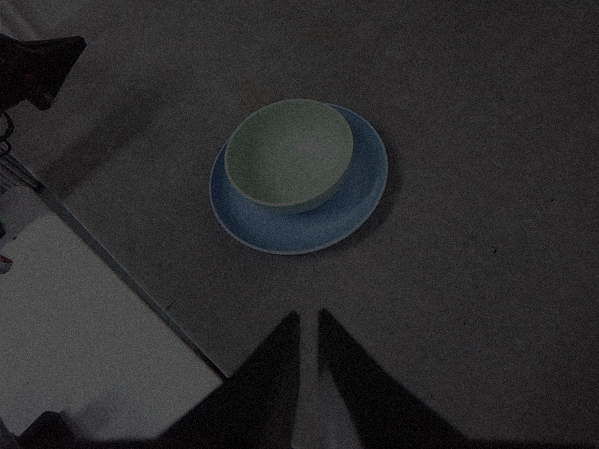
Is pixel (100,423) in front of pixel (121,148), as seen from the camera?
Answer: Yes.
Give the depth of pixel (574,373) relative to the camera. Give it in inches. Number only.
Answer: 13.7
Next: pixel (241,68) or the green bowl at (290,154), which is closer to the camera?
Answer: green bowl at (290,154)
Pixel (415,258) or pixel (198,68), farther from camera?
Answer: pixel (198,68)
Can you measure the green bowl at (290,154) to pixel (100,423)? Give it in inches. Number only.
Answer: 13.0
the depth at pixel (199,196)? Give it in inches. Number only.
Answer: 19.6
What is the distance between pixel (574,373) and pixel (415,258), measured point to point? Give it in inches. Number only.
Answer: 6.3
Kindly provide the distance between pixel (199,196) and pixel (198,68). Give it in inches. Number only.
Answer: 8.5
